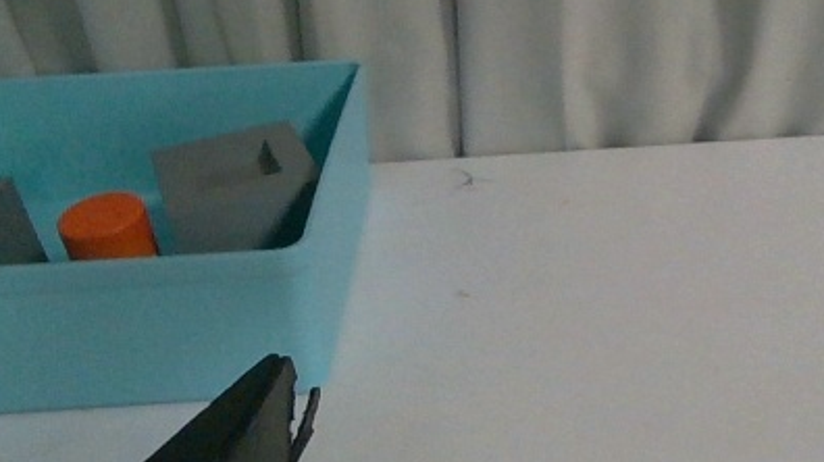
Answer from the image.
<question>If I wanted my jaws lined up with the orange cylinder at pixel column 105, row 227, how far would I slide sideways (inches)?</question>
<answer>9.6 to the left</answer>
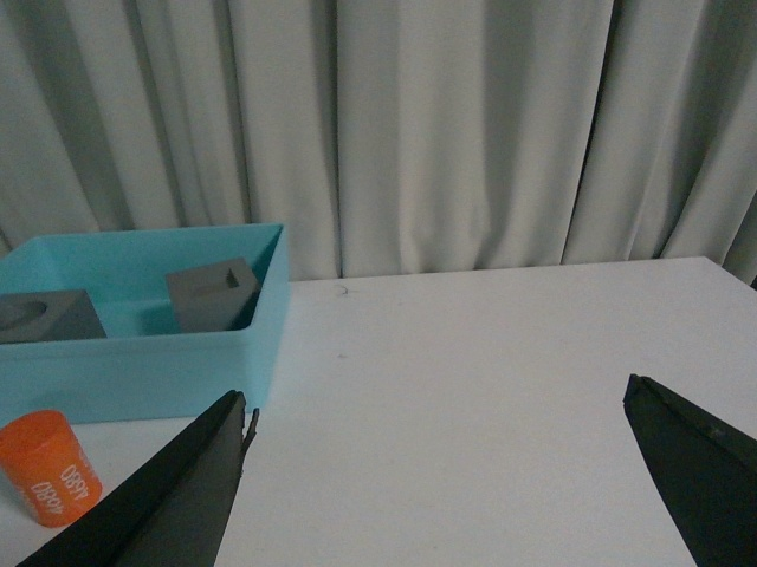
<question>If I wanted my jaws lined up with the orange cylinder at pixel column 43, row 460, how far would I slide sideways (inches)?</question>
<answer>9.6 to the left</answer>
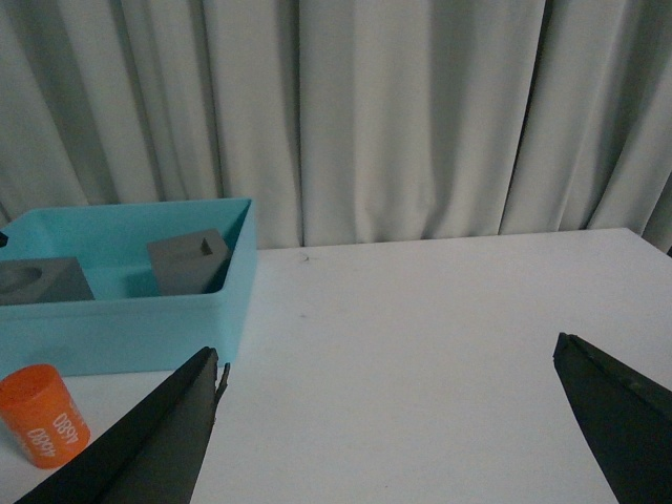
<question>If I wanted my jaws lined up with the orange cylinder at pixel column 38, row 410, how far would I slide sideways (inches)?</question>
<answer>9.6 to the left</answer>
